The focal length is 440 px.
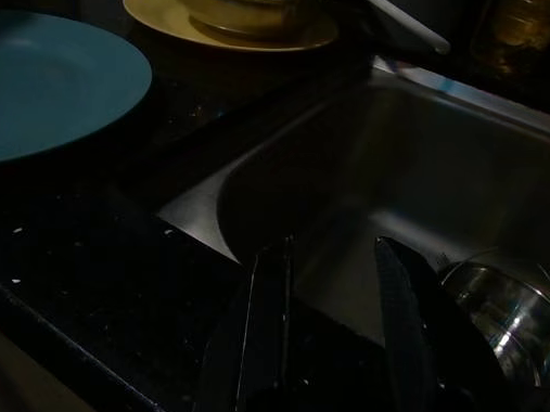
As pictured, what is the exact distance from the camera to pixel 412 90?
45.2cm

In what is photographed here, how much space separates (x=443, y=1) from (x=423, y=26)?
0.032 meters

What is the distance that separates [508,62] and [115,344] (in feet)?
1.649

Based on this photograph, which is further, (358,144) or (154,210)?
(358,144)

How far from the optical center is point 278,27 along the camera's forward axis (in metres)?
0.378

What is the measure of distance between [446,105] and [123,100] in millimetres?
333

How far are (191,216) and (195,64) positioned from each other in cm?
15.6

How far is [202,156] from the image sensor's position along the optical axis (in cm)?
27.3

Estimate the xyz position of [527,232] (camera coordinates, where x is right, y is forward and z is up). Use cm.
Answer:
(27.6, 46.4, -2.9)

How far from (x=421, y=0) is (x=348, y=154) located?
17.4 cm

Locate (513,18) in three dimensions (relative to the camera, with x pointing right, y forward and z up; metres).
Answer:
(0.263, 0.459, 0.207)

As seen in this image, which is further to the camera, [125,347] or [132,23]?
[132,23]

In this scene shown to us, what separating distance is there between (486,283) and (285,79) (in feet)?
0.924

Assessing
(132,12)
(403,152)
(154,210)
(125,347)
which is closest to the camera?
(125,347)

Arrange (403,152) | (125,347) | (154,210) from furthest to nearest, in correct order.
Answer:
(403,152) > (154,210) > (125,347)

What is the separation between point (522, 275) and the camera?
0.471 metres

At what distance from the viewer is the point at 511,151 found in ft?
1.436

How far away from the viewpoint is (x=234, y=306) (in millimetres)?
85

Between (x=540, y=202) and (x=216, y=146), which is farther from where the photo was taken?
(x=540, y=202)

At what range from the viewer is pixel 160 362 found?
0.141 meters

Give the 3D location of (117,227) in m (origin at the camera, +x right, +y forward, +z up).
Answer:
(-0.066, 0.188, -0.009)

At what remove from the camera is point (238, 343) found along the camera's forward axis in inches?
3.01

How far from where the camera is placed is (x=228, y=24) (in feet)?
1.216
